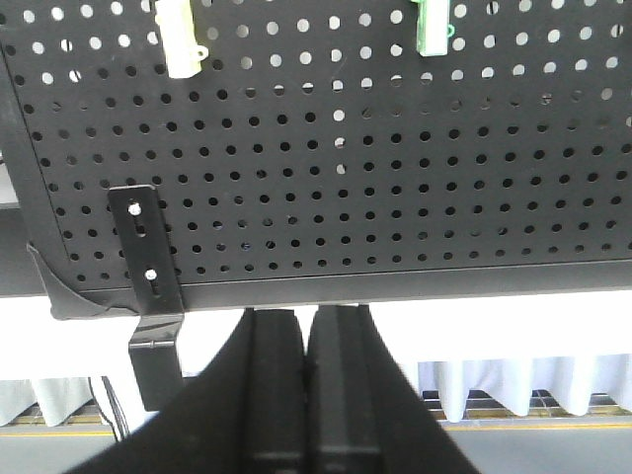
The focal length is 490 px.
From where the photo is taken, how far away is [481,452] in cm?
119.2

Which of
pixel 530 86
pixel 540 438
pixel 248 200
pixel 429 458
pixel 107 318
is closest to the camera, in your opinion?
pixel 429 458

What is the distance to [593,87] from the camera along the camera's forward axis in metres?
0.266

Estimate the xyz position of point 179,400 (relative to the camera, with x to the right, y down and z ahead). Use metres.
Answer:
(-0.019, 0.028, 0.075)

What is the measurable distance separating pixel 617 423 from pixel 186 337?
1311 millimetres

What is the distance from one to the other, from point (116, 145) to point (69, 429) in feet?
4.373

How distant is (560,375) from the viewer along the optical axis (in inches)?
49.04

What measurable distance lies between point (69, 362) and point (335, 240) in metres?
0.193

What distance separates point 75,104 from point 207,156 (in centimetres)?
7.8

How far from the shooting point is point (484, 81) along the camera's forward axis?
10.45 inches

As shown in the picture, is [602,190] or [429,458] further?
[602,190]

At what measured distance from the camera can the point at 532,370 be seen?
124.7 cm

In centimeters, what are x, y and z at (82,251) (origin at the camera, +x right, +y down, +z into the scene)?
(-14.4, 2.2, 31.7)

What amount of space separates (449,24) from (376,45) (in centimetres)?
3.8

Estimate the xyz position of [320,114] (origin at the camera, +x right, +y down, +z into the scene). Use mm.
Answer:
(8, -58, 275)

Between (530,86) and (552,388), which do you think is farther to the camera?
(552,388)

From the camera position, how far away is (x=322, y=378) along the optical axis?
8.4 cm

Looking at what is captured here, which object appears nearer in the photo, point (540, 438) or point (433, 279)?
point (433, 279)

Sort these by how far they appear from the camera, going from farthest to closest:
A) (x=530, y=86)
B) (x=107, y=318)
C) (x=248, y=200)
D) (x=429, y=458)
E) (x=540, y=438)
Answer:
(x=540, y=438) → (x=107, y=318) → (x=248, y=200) → (x=530, y=86) → (x=429, y=458)

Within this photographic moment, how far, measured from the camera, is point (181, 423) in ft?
0.225

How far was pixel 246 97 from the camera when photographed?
0.892 ft

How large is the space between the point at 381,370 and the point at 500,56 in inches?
8.91

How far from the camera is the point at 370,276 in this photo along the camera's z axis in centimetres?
31.9
